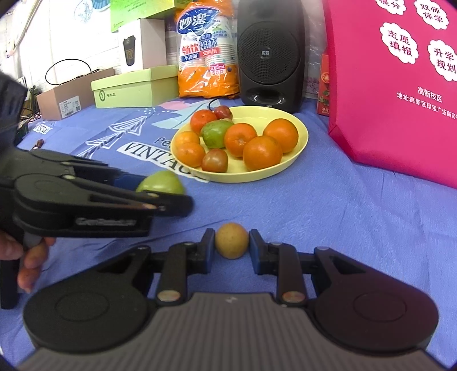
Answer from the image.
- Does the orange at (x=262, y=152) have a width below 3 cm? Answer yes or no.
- no
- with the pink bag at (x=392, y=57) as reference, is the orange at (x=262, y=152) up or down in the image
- down
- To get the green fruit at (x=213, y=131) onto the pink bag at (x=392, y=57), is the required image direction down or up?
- up
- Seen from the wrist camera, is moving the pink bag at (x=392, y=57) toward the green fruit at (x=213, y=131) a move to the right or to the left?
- left
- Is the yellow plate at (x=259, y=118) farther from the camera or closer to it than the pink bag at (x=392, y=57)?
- farther
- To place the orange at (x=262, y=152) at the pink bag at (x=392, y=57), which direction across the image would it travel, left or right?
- right
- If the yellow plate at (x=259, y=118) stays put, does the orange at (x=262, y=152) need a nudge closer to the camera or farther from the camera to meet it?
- farther
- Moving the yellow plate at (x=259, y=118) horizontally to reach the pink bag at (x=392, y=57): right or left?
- right
